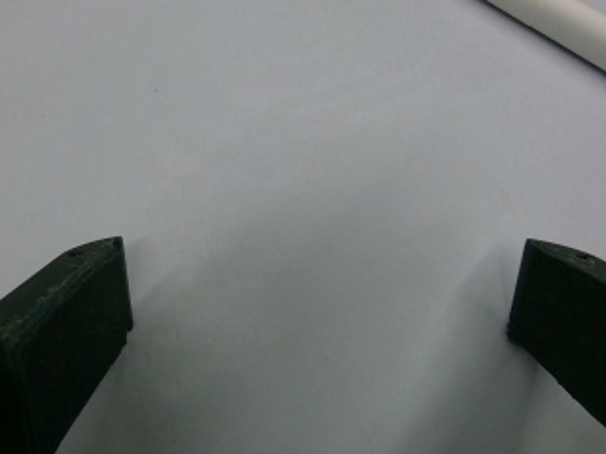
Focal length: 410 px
- How far from the camera would you say point <434, 216> is? A rough figure will do.
- I'd say 117 millimetres.
- Can you estimate how far point <294, 27> is from point <514, 324>? A rough figure will do.
- That's roughly 121 millimetres.
- Depth to point <514, 324>, please. A rough figure will do.
- The depth is 102 millimetres.
